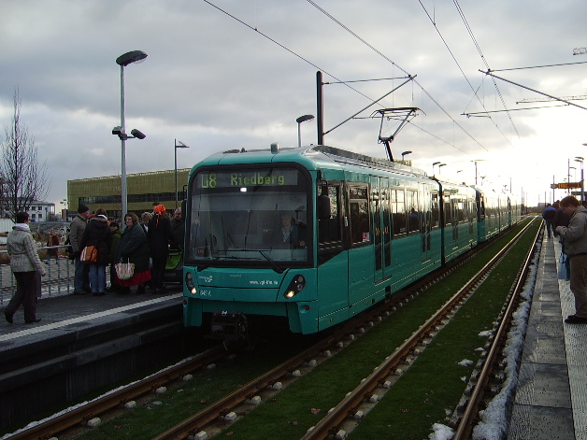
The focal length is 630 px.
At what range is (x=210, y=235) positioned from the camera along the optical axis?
900 centimetres

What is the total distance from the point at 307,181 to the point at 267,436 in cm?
383

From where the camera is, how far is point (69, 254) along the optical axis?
12386 mm

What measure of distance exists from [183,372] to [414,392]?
3042 millimetres

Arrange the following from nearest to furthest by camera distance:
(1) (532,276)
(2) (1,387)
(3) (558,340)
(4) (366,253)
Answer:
(2) (1,387) → (3) (558,340) → (4) (366,253) → (1) (532,276)

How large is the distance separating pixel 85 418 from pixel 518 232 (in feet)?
174

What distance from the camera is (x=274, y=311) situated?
866 cm

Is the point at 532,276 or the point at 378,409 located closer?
the point at 378,409

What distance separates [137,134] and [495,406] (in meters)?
15.9

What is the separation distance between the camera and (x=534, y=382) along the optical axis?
23.3 feet

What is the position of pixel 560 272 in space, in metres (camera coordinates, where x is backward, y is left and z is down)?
(-13.44, -5.68, 1.11)

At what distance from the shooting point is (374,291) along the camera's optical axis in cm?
1128

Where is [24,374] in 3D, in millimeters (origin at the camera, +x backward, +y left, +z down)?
(-6809, 2905, 1667)

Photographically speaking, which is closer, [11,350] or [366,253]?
[11,350]

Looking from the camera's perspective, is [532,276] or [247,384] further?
[532,276]

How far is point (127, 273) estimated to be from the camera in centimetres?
1150

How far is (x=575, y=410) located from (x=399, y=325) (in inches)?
212

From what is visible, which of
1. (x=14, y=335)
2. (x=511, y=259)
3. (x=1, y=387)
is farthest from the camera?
(x=511, y=259)

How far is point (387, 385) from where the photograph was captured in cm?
749

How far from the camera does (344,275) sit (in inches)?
379

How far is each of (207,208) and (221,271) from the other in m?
0.98

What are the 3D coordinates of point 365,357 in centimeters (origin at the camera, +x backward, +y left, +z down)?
(-900, -102, 196)

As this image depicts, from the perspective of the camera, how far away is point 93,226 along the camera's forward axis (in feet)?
38.1
